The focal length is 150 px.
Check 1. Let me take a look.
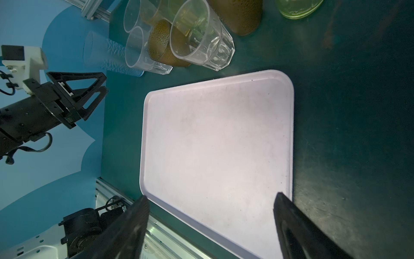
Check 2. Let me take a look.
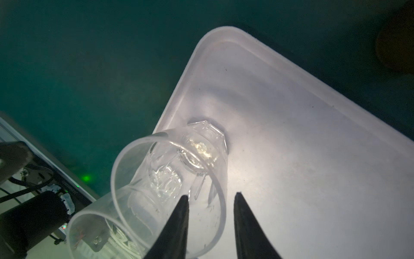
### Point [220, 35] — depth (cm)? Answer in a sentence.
The distance from the camera to point [220, 35] is 14.6 centimeters.

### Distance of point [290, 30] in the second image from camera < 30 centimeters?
Yes

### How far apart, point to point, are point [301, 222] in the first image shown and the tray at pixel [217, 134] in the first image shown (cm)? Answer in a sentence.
Point [301, 222] in the first image shown and the tray at pixel [217, 134] in the first image shown sit about 20.8 centimeters from each other.

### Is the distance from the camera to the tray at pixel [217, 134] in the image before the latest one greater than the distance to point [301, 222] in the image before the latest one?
Yes

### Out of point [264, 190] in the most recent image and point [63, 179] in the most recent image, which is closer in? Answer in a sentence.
Weighing point [264, 190] in the most recent image against point [63, 179] in the most recent image for camera distance, the nearer is point [264, 190] in the most recent image.

